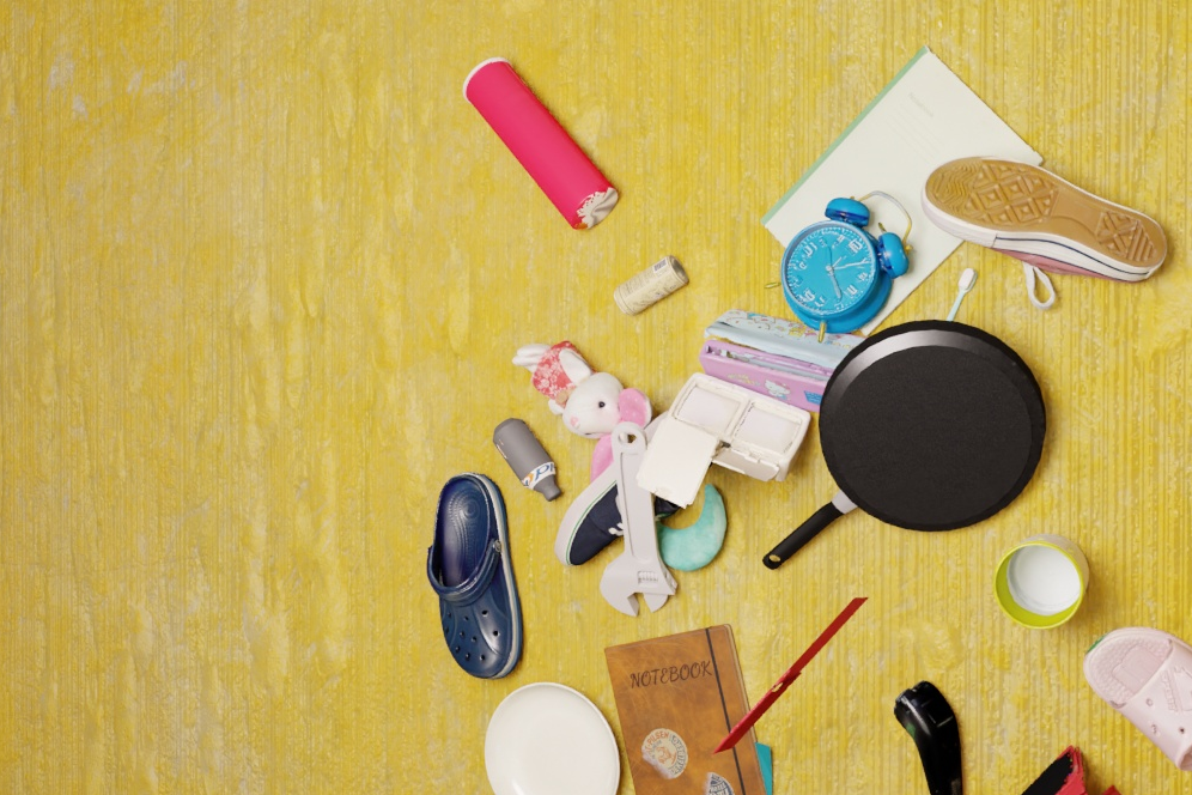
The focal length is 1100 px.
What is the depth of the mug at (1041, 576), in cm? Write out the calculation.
Edge pixels: (993, 582), (1088, 582)
Physical size parallel to the image plane: about 9.2 cm
Apparent size = 1088 - 993 = 95 px
Distance = focal length * physical size / apparent size = 1100 * 9.2 / 95 = 106.5 cm
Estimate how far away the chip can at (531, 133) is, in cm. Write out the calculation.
Edge pixels: (477, 65), (603, 219)
Physical size parallel to the image plane: about 23.4 cm
Apparent size = sqrt((603 - 477)^2 + (219 - 65)^2) = 199 px
Distance = focal length * physical size / apparent size = 1100 * 23.4 / 199 = 129.3 cm
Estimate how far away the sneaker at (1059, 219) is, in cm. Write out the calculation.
Edge pixels: (929, 174), (1154, 273)
Physical size parallel to the image plane: about 24.1 cm
Apparent size = sqrt((1154 - 929)^2 + (273 - 174)^2) = 246 px
Distance = focal length * physical size / apparent size = 1100 * 24.1 / 246 = 107.8 cm
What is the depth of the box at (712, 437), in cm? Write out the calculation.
Edge pixels: (657, 423), (787, 474)
Physical size parallel to the image plane: about 14.4 cm
Apparent size = sqrt((787 - 657)^2 + (474 - 423)^2) = 140 px
Distance = focal length * physical size / apparent size = 1100 * 14.4 / 140 = 113.1 cm
